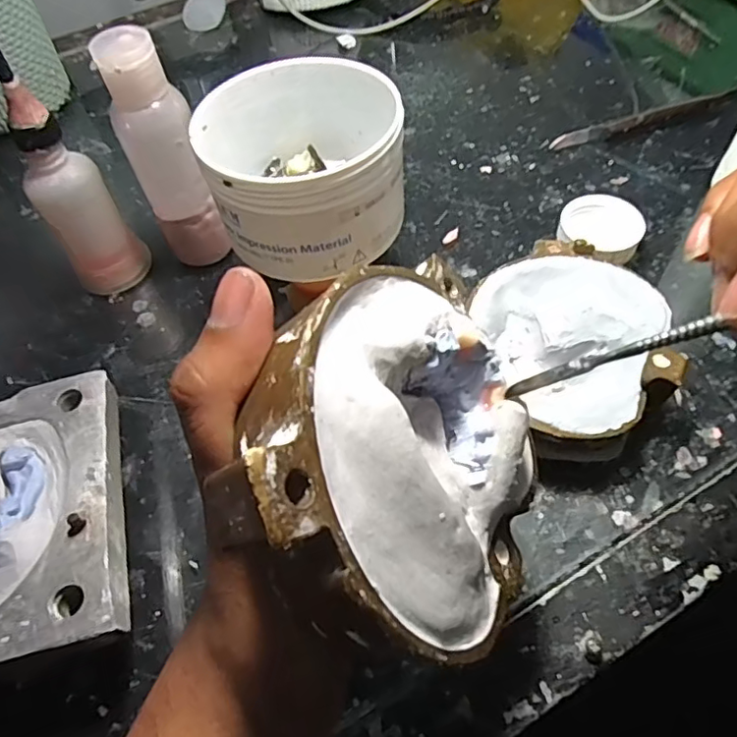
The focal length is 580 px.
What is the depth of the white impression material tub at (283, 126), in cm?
27.1
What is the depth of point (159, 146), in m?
0.285
